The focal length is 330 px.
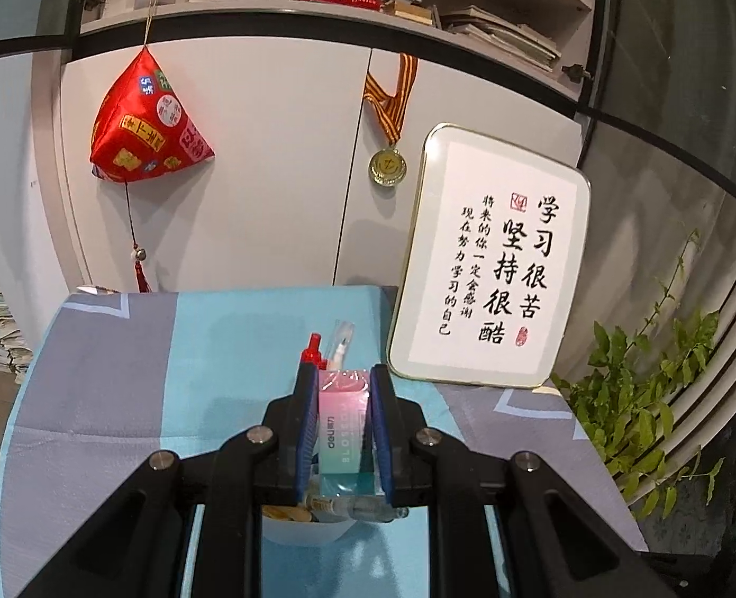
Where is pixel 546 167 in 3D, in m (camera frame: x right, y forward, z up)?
(0.178, 0.267, 0.128)

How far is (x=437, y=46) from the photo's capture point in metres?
0.415

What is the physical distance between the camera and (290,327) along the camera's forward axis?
1.083 ft

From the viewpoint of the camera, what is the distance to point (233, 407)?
24.2 cm

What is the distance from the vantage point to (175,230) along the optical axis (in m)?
0.482

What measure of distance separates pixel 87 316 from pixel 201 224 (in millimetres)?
274

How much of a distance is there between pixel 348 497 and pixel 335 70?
50.8 centimetres

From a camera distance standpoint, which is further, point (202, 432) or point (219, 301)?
point (219, 301)

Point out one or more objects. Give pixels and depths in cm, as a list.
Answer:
- framed calligraphy board (492, 264): 28.4 cm
- white pen cup (302, 528): 12.3 cm
- medal (388, 166): 50.7 cm
- pink-and-teal eraser (344, 423): 10.6 cm
- red pyramid ornament (148, 121): 27.7 cm

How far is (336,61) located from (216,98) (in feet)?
0.615

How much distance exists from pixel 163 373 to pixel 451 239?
28.6 cm

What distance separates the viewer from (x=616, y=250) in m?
0.588

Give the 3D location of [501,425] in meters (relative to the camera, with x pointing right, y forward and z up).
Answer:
(0.129, 0.276, -0.121)

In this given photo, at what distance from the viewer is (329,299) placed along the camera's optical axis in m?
0.379

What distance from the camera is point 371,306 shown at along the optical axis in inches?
15.10

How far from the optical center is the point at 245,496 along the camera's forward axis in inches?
2.10

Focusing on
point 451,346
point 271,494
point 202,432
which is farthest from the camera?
point 451,346

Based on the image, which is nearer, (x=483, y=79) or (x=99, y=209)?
(x=99, y=209)
